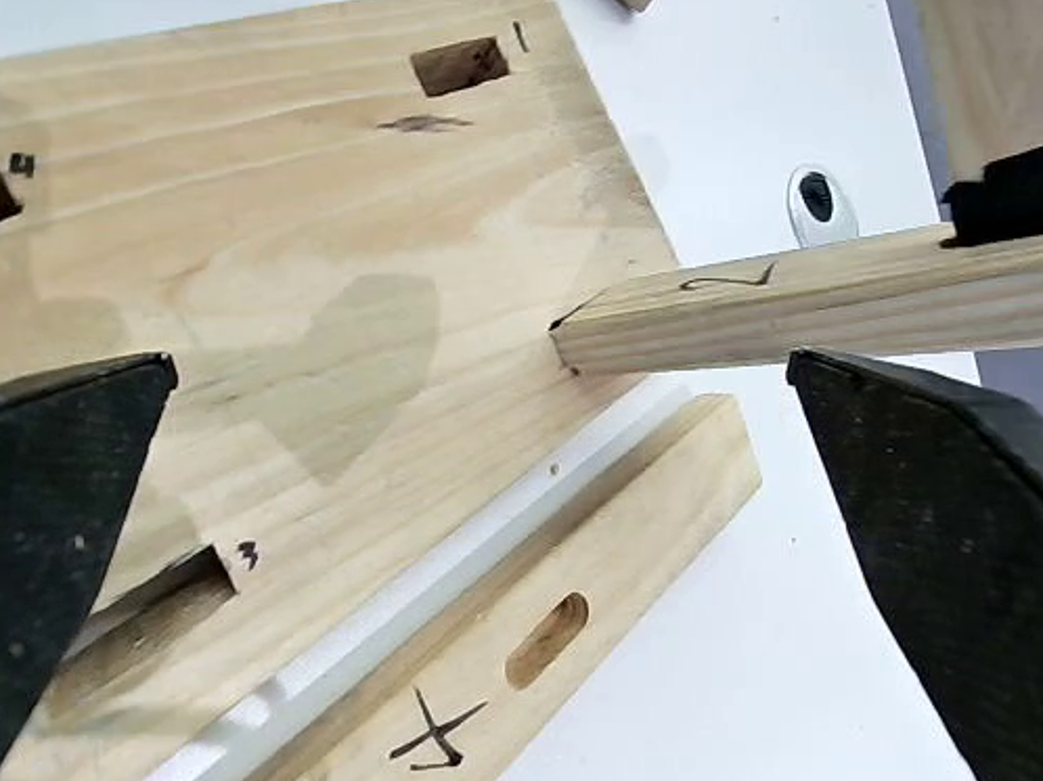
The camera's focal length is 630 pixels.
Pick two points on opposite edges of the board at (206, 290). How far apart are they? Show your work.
Actual size ≈ 14.5 cm
Endpoints: (162, 35), (272, 673)
Apparent size = √((272 − 162)² + (673 − 35)²) = 647 px
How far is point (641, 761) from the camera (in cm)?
20.6
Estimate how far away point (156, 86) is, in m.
0.144
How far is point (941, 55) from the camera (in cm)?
12.0
